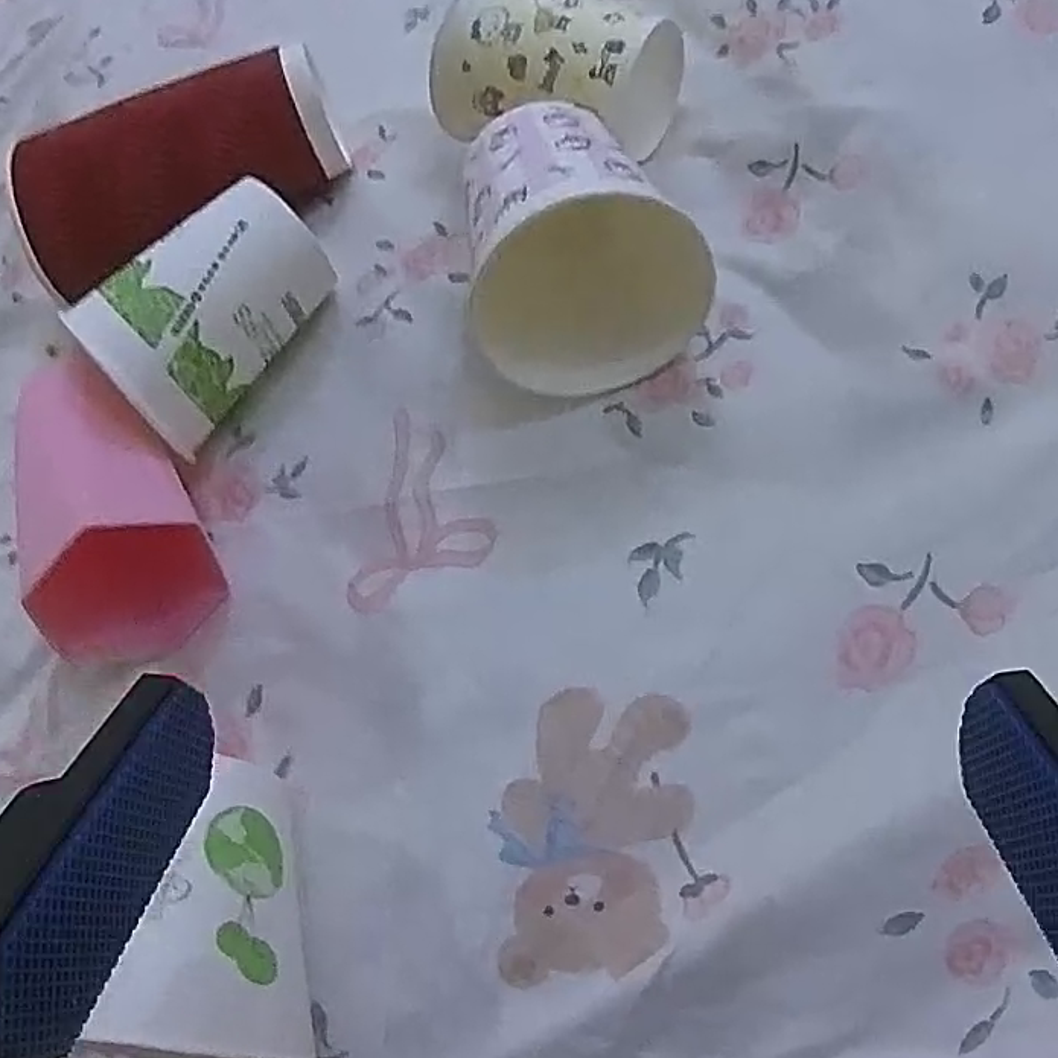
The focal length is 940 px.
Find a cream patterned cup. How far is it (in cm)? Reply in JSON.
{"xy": [560, 55], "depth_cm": 29.1}
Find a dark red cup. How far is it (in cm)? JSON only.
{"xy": [165, 166], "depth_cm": 31.9}
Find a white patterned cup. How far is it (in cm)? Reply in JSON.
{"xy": [577, 258], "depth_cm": 24.5}
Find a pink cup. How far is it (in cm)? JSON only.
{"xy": [99, 509], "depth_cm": 24.6}
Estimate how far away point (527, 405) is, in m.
0.287
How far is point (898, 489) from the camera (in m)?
0.238
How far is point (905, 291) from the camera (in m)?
0.263
